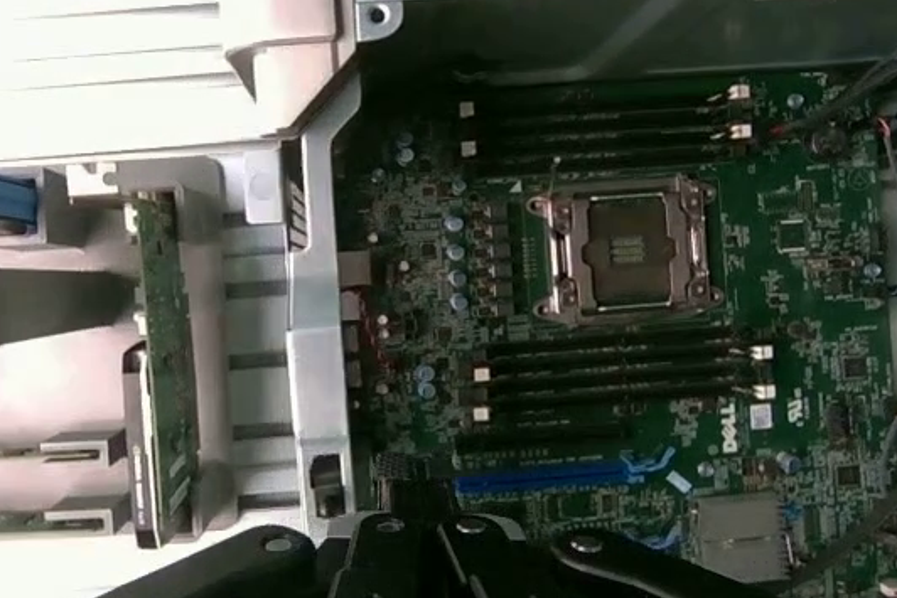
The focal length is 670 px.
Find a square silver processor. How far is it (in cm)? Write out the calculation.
Position in the image: (626, 248)
Edge pixels: (549, 257), (705, 244)
Size in the image = √((705 − 549)² + (257 − 244)²) = 157 px
Physical size ≈ 8.5 cm
Distance = focal length × physical size / size in the image = 670 × 8.5 / 157 = 36.3 cm
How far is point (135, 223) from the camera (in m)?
0.287
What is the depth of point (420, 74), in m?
0.330
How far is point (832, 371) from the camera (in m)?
0.356
